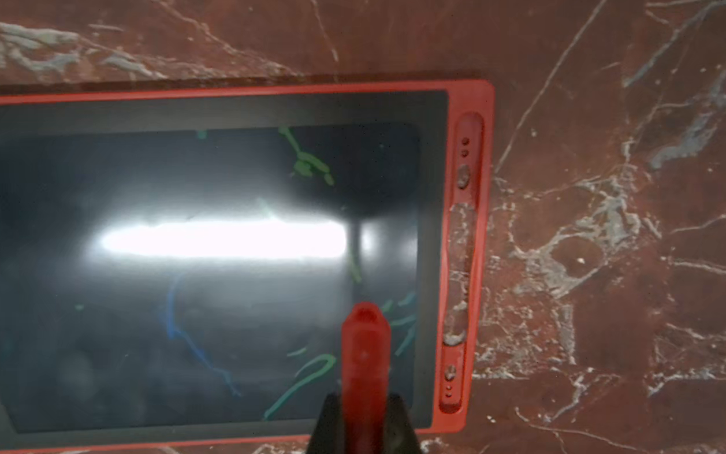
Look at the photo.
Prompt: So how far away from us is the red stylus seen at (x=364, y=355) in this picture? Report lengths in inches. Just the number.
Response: 3.4

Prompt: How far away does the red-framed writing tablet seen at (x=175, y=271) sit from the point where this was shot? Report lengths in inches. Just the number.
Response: 5.8

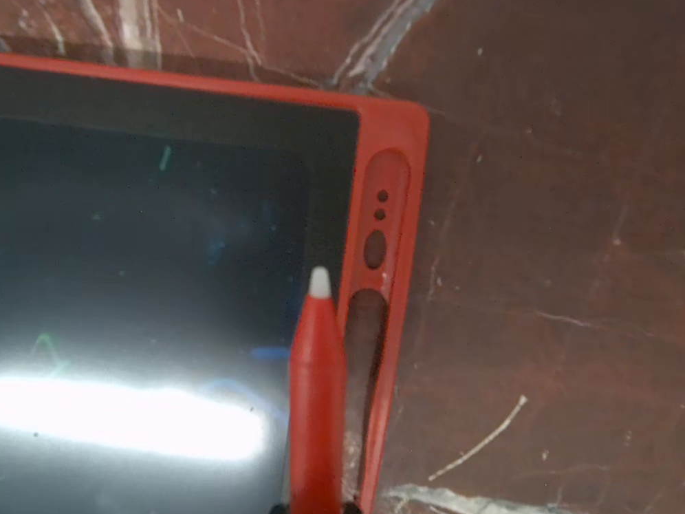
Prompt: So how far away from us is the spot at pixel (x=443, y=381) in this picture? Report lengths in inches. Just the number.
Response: 4.8

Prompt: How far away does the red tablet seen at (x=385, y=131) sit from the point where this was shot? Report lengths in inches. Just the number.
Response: 4.0

